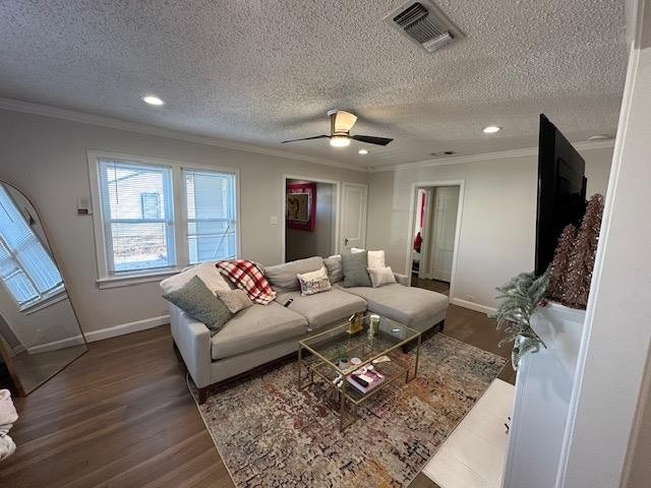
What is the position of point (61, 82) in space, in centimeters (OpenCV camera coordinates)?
(-193, -118, 187)

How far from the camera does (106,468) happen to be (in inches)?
58.0

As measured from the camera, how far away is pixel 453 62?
146cm

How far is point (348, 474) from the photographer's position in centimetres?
149

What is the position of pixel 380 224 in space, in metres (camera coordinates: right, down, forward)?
(1.16, -0.41, 5.34)

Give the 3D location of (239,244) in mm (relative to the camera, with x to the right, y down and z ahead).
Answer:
(-1274, 8, 3791)

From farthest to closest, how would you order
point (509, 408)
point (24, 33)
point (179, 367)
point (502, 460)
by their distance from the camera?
point (179, 367) > point (509, 408) > point (502, 460) > point (24, 33)

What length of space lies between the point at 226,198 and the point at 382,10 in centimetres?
308

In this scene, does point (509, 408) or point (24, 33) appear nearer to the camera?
point (24, 33)

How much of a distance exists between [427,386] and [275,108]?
109 inches

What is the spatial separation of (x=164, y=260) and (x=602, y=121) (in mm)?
4804

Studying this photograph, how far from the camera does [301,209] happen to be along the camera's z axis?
19.4 ft

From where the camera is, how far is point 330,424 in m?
1.81

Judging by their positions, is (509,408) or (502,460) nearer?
(502,460)

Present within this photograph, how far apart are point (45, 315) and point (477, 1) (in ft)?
12.8

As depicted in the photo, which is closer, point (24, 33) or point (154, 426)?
point (24, 33)

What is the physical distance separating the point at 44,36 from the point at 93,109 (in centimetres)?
131

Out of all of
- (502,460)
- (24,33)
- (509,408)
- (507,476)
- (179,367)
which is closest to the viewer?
(507,476)

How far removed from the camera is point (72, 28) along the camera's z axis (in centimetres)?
127

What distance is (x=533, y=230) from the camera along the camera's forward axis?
346 cm

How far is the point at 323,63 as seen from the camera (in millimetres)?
1521

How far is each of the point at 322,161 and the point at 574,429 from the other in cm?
439

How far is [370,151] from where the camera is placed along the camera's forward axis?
3.88 m
